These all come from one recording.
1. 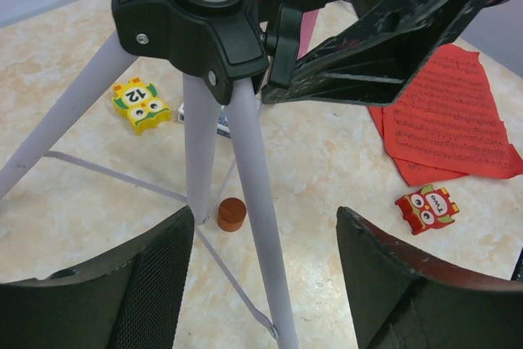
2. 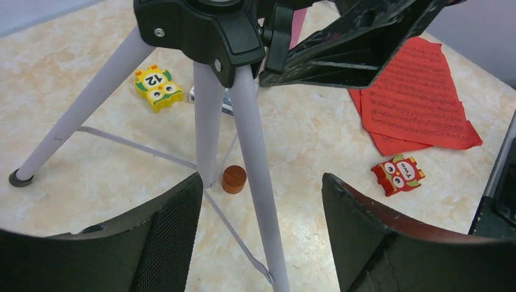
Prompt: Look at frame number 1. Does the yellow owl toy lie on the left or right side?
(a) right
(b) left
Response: (b) left

